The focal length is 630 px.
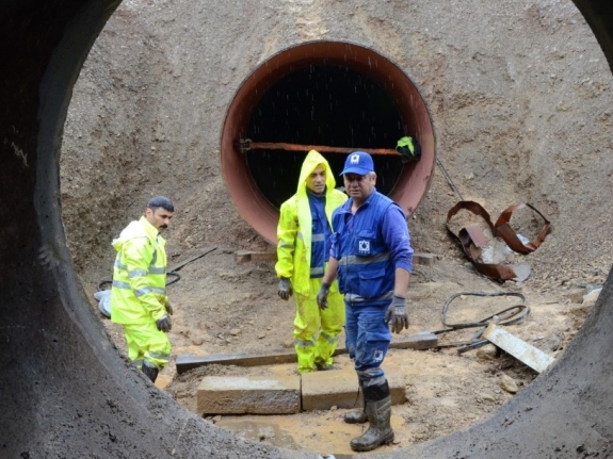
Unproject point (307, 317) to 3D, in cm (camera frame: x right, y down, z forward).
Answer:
(1, 82, 589)

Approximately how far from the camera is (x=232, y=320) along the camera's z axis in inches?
293

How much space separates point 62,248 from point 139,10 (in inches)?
422

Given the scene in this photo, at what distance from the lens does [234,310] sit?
761 centimetres

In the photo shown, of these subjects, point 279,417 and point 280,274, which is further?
point 280,274

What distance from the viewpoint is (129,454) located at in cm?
234

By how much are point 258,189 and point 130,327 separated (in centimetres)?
378

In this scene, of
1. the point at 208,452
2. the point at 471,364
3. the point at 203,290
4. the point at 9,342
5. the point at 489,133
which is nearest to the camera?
the point at 9,342

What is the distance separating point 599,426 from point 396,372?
10.8 ft

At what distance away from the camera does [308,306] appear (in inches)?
232

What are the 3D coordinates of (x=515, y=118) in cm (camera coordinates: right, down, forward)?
(373, -198, 1148)

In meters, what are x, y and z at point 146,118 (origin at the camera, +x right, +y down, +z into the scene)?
(-2.86, -1.98, 11.23)

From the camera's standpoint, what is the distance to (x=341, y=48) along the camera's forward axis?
23.5ft

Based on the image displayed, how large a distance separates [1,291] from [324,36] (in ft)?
33.3

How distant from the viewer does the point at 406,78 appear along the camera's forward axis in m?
7.35

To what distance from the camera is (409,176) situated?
7874 mm

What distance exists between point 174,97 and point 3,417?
33.2 feet

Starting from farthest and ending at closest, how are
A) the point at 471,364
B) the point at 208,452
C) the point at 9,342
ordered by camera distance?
the point at 471,364 → the point at 208,452 → the point at 9,342

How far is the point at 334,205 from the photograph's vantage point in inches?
234

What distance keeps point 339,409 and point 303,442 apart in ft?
2.13

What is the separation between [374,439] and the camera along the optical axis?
4286 mm

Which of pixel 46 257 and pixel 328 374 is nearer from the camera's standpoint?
pixel 46 257

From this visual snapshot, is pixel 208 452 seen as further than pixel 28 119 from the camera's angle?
Yes
